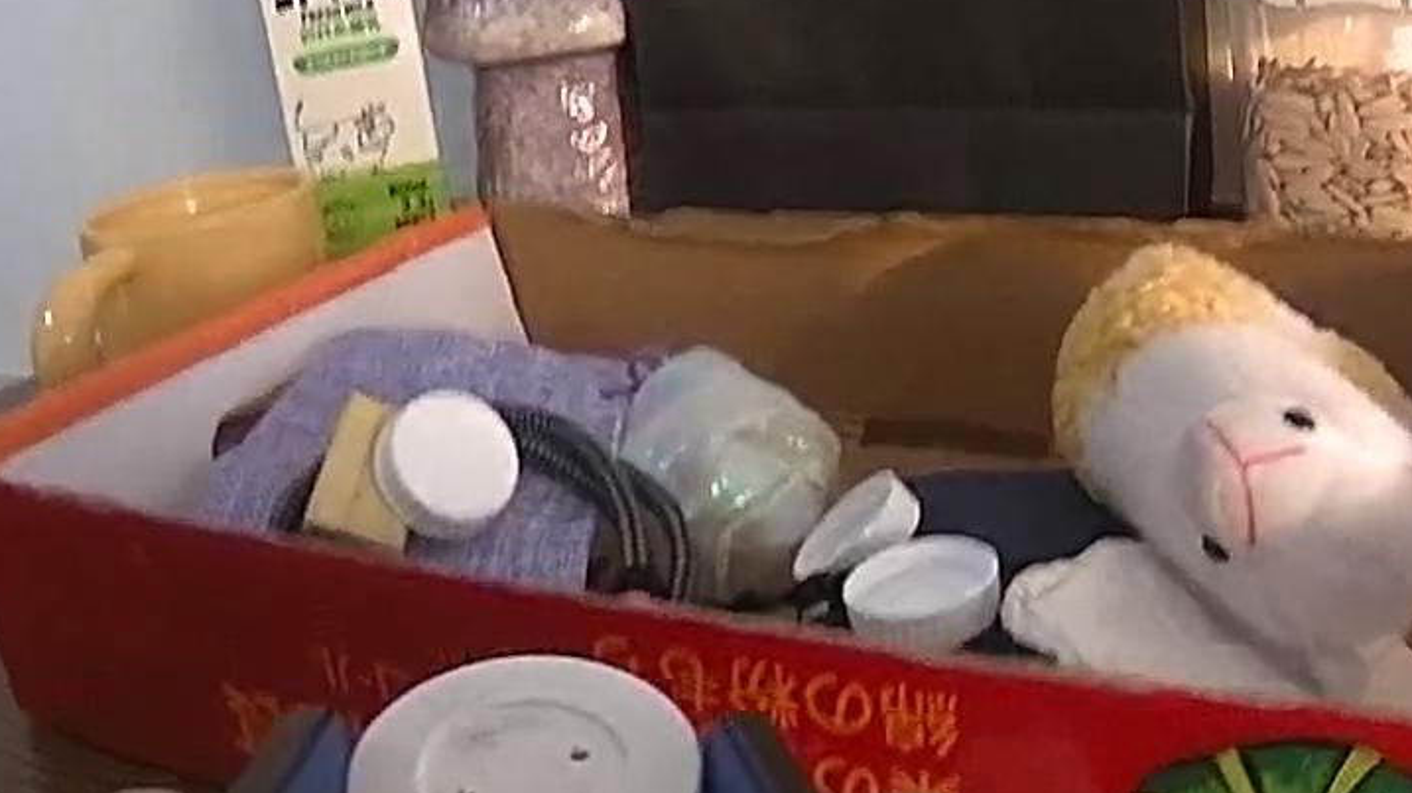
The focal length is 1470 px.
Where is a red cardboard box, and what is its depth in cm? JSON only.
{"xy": [920, 742], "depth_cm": 19.5}
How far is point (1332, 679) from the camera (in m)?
0.232
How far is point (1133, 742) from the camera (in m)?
0.176
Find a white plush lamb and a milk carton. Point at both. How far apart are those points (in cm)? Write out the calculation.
White plush lamb: pixel (1255, 496), depth ~ 22.8 cm
Milk carton: pixel (339, 4), depth ~ 67.6 cm
Offset in the image plane ~ 29.5 cm
Depth offset = 67.6 - 22.8 = 44.8 cm
Straight-line distance = sqrt(offset in the image plane**2 + depth offset**2) = sqrt(29.5**2 + 44.8**2) = 53.6 cm
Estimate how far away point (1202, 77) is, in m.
0.546
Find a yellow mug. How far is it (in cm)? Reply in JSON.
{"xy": [192, 260], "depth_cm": 51.7}
